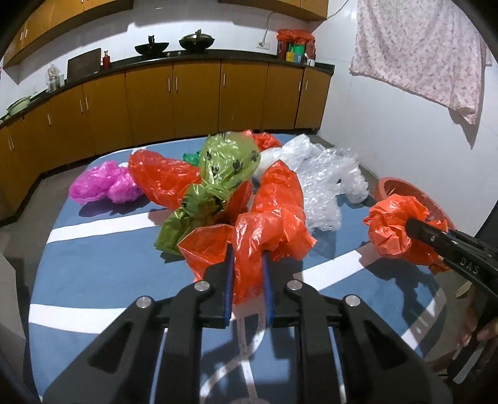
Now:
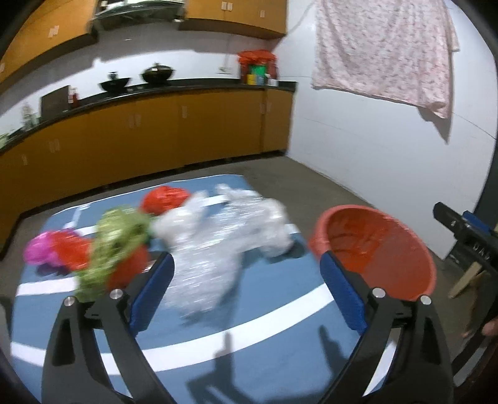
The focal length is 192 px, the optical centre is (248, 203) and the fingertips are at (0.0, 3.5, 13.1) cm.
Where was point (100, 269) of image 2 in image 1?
[221, 187]
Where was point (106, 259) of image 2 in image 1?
[224, 179]
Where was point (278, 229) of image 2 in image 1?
[357, 180]
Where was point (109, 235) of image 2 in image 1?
[224, 156]
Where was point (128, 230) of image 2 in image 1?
[246, 153]
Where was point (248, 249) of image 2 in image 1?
[336, 194]
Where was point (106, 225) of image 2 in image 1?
[220, 146]
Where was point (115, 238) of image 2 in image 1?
[233, 159]
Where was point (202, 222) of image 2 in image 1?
[302, 162]
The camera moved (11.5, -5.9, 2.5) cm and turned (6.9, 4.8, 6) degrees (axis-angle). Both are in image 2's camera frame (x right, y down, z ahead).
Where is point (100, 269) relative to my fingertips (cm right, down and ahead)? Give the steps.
Same point in image 1: (221, 187)
Lens distortion: too large to triangulate
Estimated depth ≈ 14.5 cm
Right of the camera ≈ -15.3 cm
Down from the camera ≈ 6.9 cm
From the fingertips = (right, down, depth) - fingertips = (-15.3, 6.9, 14.5) - (0.0, 3.5, 13.1) = (-15.3, 3.4, 1.4) cm
Would closing now pinch that exact spot? no
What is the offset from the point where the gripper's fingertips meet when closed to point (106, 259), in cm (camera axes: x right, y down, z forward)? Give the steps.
Same point in image 1: (224, 179)
Lens distortion: too large to triangulate
Estimated depth ≈ 15.7 cm
Right of the camera ≈ -15.2 cm
Down from the camera ≈ 6.1 cm
From the fingertips = (right, down, depth) - fingertips = (-15.2, 6.1, 15.7) - (0.0, 3.5, 13.1) = (-15.2, 2.6, 2.6) cm
Would closing now pinch that exact spot? no
